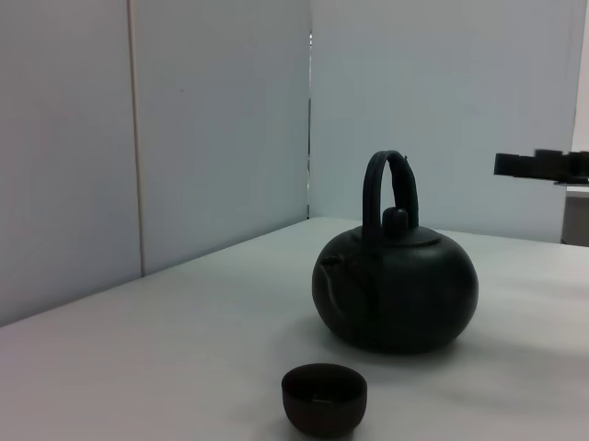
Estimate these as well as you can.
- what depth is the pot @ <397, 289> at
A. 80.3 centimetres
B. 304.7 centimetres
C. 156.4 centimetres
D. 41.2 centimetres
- D. 41.2 centimetres
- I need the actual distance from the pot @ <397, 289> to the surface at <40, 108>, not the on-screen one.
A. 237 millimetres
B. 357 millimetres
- B. 357 millimetres
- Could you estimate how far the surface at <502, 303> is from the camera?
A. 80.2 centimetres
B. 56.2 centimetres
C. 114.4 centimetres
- B. 56.2 centimetres
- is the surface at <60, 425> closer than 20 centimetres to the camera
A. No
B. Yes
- A. No
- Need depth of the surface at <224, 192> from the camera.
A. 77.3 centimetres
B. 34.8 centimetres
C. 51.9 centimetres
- A. 77.3 centimetres
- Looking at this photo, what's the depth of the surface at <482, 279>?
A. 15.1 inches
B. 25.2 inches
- B. 25.2 inches
